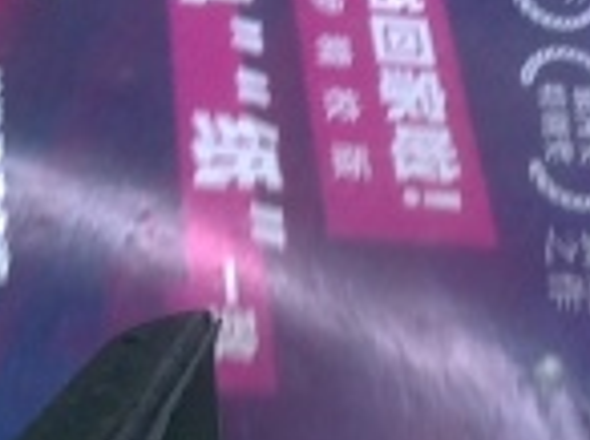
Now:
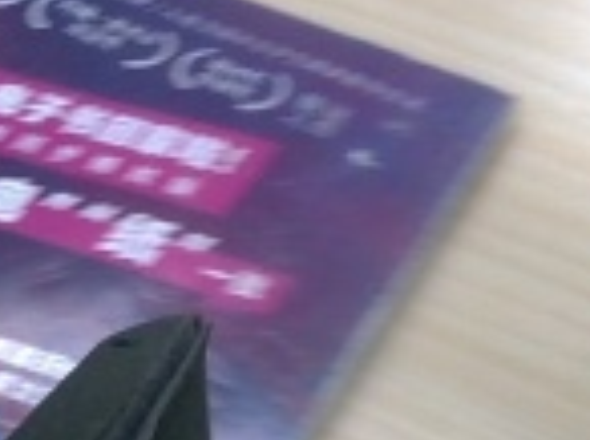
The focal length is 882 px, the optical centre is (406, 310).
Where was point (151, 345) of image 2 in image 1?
on the gripper
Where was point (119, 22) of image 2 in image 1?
out of view
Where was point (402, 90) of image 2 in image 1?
out of view
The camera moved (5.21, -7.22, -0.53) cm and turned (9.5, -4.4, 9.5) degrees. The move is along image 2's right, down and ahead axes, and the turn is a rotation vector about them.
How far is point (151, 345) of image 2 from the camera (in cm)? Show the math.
Same point in image 1: it moves with the camera, so can't triangulate
Estimated depth ≈ 8.9 cm
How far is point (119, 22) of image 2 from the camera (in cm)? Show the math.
Same point in image 1: out of view, so can't triangulate
Estimated depth ≈ 22.3 cm
